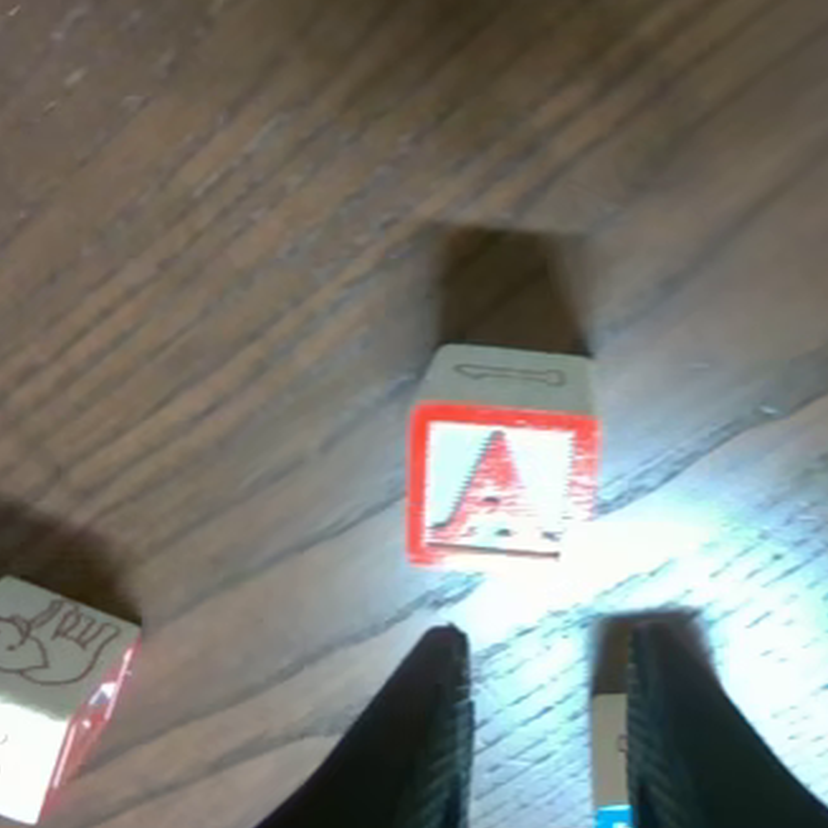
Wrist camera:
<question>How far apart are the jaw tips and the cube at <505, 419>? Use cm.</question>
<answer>~4.4 centimetres</answer>
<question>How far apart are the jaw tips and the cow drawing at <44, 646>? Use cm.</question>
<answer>~12.0 centimetres</answer>
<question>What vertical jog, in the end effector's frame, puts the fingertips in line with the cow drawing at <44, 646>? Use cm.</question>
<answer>down: 4.3 centimetres</answer>
